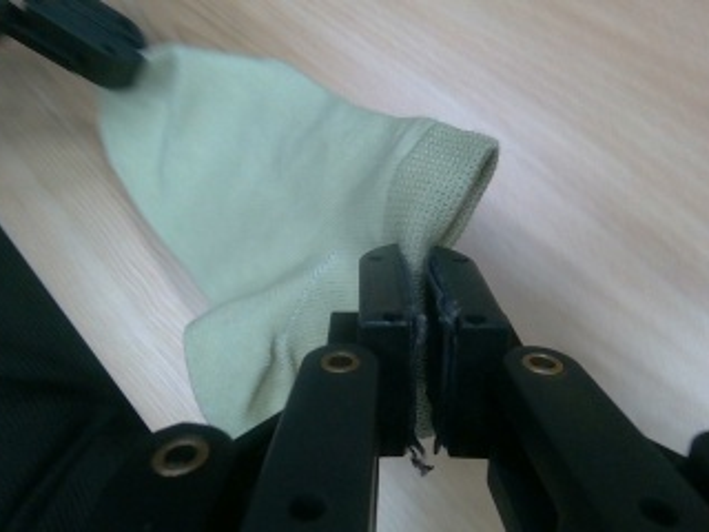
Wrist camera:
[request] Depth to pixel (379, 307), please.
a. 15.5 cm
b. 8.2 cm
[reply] b
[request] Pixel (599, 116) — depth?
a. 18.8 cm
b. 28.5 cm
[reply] a
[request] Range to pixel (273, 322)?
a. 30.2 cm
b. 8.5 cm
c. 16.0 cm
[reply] c
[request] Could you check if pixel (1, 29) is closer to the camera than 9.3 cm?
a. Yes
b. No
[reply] b
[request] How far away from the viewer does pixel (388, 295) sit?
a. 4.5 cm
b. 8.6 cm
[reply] b
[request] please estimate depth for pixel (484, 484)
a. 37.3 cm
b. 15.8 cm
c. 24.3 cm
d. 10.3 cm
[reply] b
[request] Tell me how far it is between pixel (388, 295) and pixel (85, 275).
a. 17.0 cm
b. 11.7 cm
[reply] a
